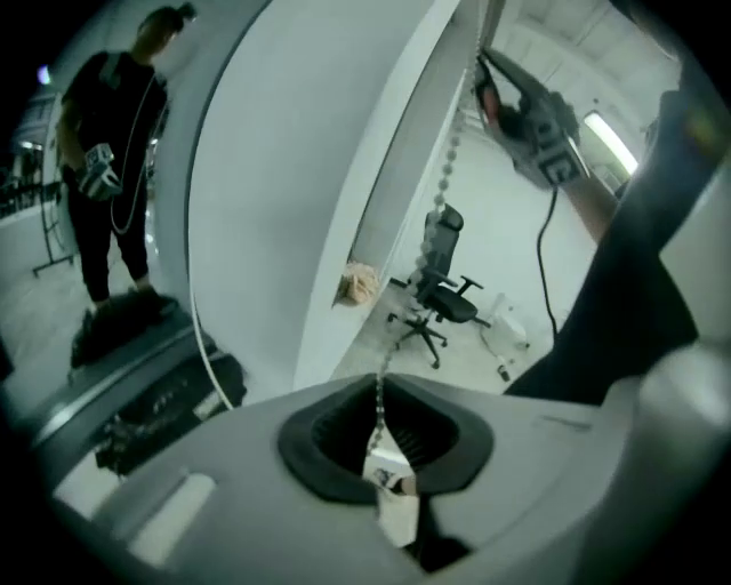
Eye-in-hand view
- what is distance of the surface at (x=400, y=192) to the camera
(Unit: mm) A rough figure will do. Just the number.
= 803
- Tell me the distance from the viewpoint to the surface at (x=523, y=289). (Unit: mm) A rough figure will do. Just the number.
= 2032
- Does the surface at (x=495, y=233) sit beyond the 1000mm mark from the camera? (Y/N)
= Y
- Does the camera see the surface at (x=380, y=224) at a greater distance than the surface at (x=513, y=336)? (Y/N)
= N
